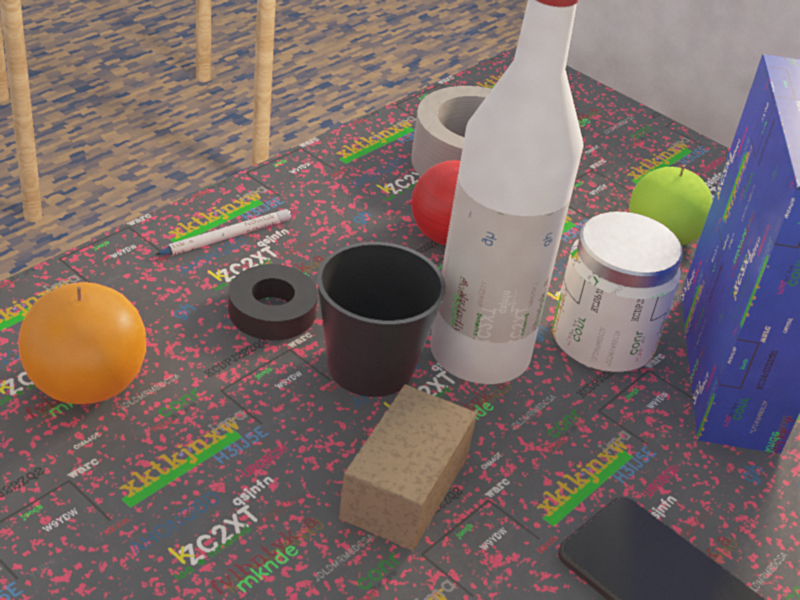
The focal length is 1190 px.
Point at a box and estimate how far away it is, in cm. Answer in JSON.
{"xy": [751, 276], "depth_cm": 76.6}
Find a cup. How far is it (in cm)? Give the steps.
Pixel: (381, 296)
Edge pixels: (323, 325), (437, 311)
Size in pixels = √((437 − 323)² + (325 − 311)²) = 115 px
Physical size ≈ 7.9 cm
Distance from the camera = focal length × physical size / size in pixels = 1190 × 7.9 / 115 = 81.7 cm
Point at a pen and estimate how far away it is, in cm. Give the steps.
Pixel: (225, 233)
Edge pixels: (156, 254), (289, 213)
Size in pixels = √((289 − 156)² + (254 − 213)²) = 139 px
Physical size ≈ 11.7 cm
Distance from the camera = focal length × physical size / size in pixels = 1190 × 11.7 / 139 = 100.2 cm
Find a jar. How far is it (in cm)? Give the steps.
Pixel: (617, 291)
Edge pixels: (598, 369), (638, 215)
Size in pixels = √((638 − 598)² + (369 − 215)²) = 159 px
Physical size ≈ 11.6 cm
Distance from the camera = focal length × physical size / size in pixels = 1190 × 11.6 / 159 = 86.8 cm
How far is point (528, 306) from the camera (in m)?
0.820
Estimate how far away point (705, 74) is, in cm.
122.6
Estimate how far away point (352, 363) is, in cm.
81.3
